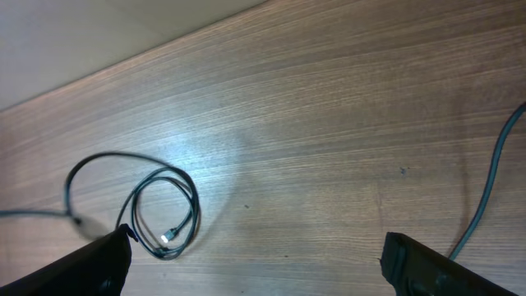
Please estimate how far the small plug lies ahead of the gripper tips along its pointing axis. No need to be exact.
Approx. 28 cm.

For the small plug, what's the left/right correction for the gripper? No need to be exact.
16 cm to the left to line up with the small plug.

